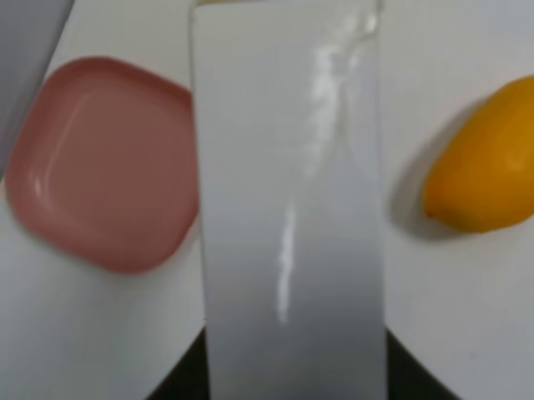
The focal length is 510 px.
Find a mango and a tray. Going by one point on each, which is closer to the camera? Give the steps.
Mango: at (483, 166), depth: about 27.2 cm
Tray: at (100, 166), depth: about 34.5 cm
Depths: 27.2 < 34.5
Answer: mango
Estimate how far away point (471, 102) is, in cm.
33.0
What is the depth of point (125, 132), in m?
0.35
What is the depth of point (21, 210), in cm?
33.7
